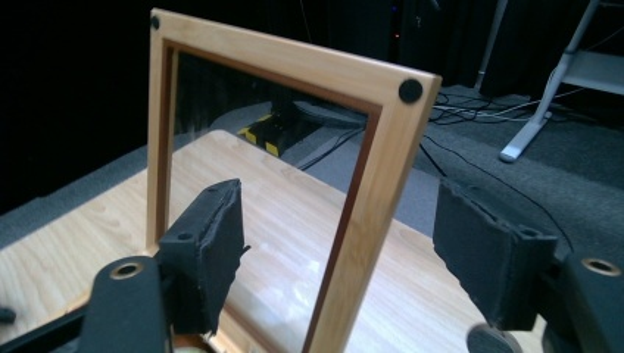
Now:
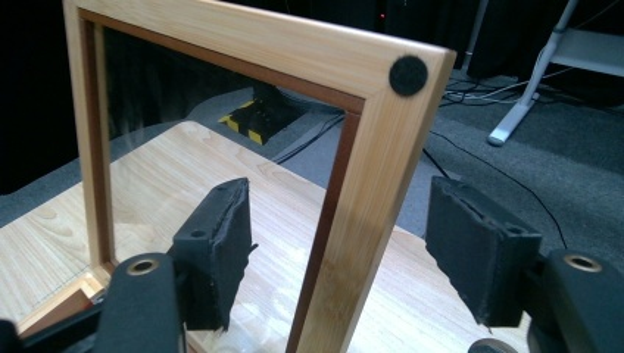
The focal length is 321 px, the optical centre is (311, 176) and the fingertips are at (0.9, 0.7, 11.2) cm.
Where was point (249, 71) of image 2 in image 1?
[300, 87]
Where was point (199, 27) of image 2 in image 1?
[264, 56]
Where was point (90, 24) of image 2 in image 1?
[170, 50]
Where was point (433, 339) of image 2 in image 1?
[436, 321]
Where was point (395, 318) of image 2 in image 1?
[403, 303]
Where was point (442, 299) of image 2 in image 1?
[446, 288]
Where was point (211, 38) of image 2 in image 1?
[273, 64]
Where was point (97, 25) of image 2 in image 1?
[175, 51]
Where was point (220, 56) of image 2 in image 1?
[279, 76]
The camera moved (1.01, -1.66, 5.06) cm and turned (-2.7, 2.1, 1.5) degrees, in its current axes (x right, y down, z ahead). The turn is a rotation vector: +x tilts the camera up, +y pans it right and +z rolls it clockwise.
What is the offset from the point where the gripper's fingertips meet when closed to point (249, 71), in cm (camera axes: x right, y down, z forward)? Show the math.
Same point in image 1: (300, 87)
Lens distortion: small
With the camera's turn undone = (300, 87) rotated by (2.7, -2.1, -1.5) degrees = (285, 71)
Disparity in x = 285 − 249 = 36 px
Pixels from centre = 285 − 311 = -26 px
Depth = (focal length × move right − pixels from centre × move ahead) / disparity = (321 × 1.01 − (-26) × 5.06) / 36 = (324.21 − (-131.56)) / 36 = 455.77 / 36 = 12.7 cm
Right of the camera = (x − centre x) × depth / focal length = (249 − 311) × 12.7 / 321 = -2.5 cm
Down from the camera = (y − centre y) × depth / focal length = (71 − 176) × 12.7 / 321 = -4.2 cm
Offset = (right, down, depth) − fingertips = (-2.5, -4.2, 12.7) − (0.9, 0.7, 11.2) = (-3.4, -4.9, 1.5) cm
Between the fingers? no
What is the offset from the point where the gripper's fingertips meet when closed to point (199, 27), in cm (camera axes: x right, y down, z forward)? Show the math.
Same point in image 1: (264, 56)
Lens distortion: small
With the camera's turn undone = (264, 56) rotated by (2.7, -2.1, -1.5) degrees = (247, 39)
Disparity in x = 247 − 199 = 48 px
Pixels from centre = 247 − 311 = -64 px
Depth = (focal length × move right − pixels from centre × move ahead) / disparity = (321 × 1.01 − (-64) × 5.06) / 48 = (324.21 − (-323.84)) / 48 = 648.05 / 48 = 13.5 cm
Right of the camera = (x − centre x) × depth / focal length = (199 − 311) × 13.5 / 321 = -4.7 cm
Down from the camera = (y − centre y) × depth / focal length = (27 − 176) × 13.5 / 321 = -6.3 cm
Offset = (right, down, depth) − fingertips = (-4.7, -6.3, 13.5) − (0.9, 0.7, 11.2) = (-5.6, -7.0, 2.3) cm
Between the fingers? no
